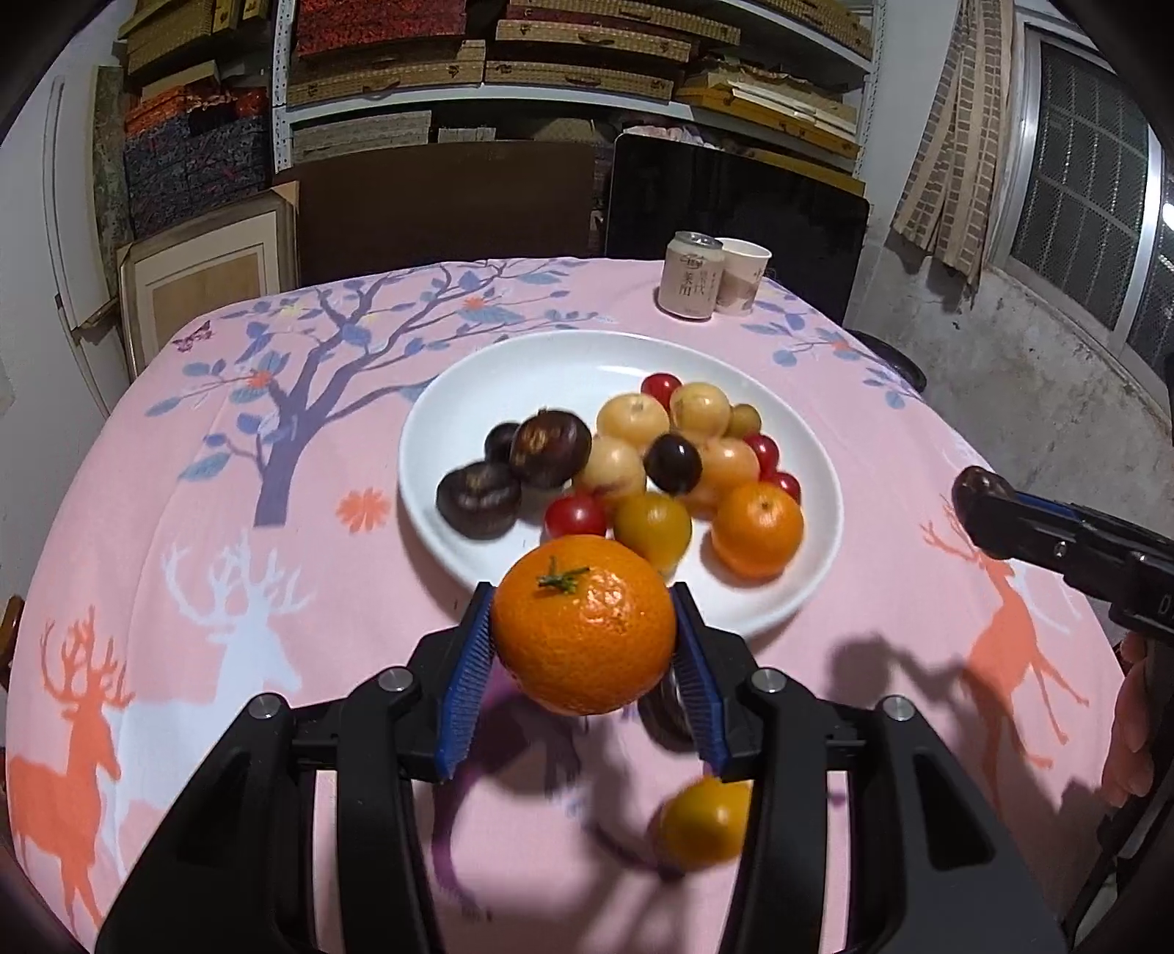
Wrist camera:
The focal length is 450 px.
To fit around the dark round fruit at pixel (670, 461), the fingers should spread thirty millimetres.
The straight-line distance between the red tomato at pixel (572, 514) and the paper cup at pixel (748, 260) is three hundred ninety-seven millimetres.
